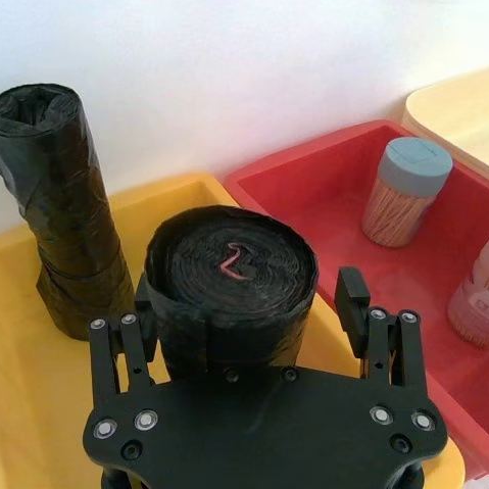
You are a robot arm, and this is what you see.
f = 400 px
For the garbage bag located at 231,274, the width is 0.051 m.
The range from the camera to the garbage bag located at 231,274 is 0.120 m.
